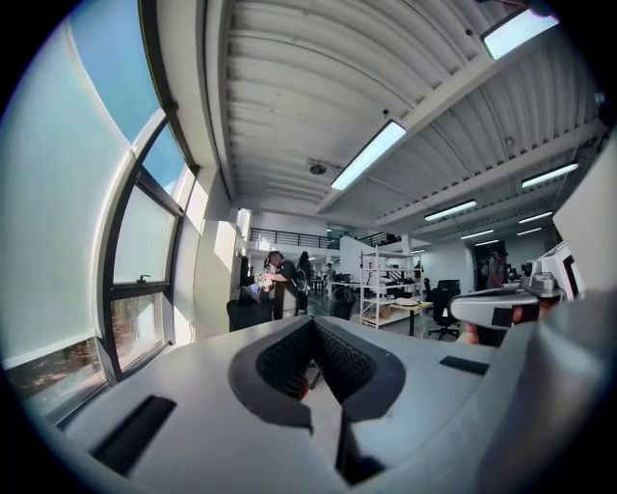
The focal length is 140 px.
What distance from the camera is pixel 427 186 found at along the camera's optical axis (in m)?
2.168

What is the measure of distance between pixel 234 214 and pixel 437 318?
474.4cm

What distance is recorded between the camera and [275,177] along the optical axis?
7.428 feet

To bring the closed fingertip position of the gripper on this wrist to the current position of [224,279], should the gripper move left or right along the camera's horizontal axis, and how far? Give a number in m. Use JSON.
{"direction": "left", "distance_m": 0.932}

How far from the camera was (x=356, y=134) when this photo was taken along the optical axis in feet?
4.616

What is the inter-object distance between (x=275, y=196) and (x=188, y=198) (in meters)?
1.714

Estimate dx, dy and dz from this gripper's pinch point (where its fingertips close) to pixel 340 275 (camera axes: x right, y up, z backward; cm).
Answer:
(104.0, -92.8, -474.1)

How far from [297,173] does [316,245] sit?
3.135 metres

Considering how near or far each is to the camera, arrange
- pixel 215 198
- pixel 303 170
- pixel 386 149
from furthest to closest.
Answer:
1. pixel 303 170
2. pixel 215 198
3. pixel 386 149

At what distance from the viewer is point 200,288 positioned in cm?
132.4

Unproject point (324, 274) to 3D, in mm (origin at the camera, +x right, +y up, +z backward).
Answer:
(507, -974, -5022)

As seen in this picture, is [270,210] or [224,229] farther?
[270,210]

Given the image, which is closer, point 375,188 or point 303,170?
point 303,170

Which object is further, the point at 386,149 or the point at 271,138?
the point at 271,138

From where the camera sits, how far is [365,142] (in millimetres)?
1500

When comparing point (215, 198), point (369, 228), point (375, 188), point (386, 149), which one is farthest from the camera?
point (369, 228)

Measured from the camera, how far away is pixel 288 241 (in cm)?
486.8

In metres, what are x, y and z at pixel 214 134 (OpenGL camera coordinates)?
(-1.006, 1.185, -1.160)

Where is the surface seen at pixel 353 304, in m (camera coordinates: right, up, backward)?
(0.489, -0.652, -1.550)

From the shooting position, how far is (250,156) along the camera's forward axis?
1781 millimetres

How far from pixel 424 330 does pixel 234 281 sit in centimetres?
380.9

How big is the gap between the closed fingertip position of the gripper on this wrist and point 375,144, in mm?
1596

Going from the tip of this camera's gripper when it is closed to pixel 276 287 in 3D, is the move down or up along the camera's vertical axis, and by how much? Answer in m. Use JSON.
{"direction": "down", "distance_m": 0.460}

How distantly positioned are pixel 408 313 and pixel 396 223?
256.8 cm

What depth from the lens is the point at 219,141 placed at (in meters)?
1.262

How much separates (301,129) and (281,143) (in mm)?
316

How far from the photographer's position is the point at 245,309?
132.0cm
